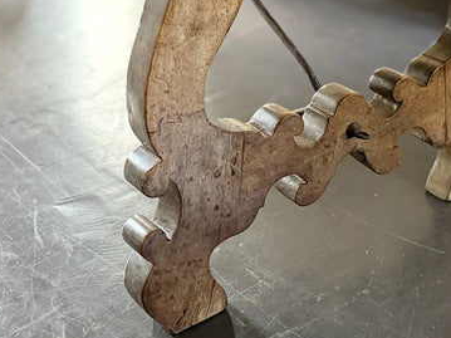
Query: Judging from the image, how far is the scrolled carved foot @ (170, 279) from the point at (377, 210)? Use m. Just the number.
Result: 0.4
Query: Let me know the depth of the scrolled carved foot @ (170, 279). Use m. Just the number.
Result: 1.9
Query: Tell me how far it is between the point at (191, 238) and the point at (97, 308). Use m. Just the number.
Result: 0.2
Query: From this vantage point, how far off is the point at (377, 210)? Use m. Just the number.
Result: 2.2
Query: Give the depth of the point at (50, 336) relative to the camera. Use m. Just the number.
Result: 2.0
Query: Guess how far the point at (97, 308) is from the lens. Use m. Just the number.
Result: 2.0
